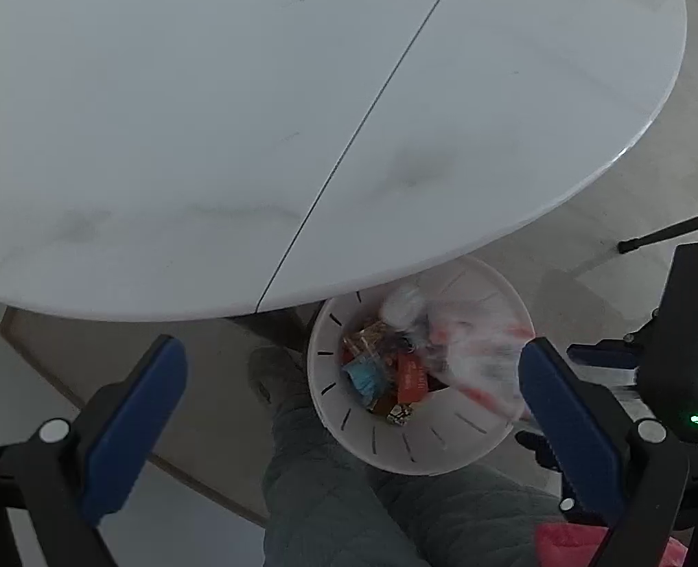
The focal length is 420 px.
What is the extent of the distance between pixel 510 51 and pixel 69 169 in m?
0.31

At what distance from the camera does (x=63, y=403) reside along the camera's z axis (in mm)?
878

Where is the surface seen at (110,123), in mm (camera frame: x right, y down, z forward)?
(-158, -100, 229)

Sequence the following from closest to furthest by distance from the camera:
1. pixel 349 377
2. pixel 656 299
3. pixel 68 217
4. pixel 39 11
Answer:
pixel 68 217 < pixel 39 11 < pixel 349 377 < pixel 656 299

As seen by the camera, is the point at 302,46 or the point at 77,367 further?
the point at 77,367

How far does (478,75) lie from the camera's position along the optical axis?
9.62 inches

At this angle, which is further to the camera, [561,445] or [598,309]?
[598,309]

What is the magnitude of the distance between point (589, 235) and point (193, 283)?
3.625ft

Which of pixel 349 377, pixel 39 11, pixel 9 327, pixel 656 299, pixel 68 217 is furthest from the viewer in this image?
pixel 656 299

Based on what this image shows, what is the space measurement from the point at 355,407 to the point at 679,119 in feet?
5.04

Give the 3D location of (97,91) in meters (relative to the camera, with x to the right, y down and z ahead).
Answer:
(-0.177, -0.127, 0.233)

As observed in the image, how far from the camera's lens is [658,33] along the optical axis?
0.27 meters

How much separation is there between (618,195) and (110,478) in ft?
4.35

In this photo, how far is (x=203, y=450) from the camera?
0.92 meters

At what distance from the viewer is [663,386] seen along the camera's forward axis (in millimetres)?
122

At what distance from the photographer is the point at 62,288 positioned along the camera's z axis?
0.21 metres

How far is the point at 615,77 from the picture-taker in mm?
252

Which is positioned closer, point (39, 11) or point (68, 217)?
point (68, 217)

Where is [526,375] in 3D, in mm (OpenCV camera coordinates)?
(48, 26, 106)

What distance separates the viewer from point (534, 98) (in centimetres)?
24.3

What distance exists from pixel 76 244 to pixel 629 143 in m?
0.38

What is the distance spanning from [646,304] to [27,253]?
4.370ft

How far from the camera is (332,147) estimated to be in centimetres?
23.1
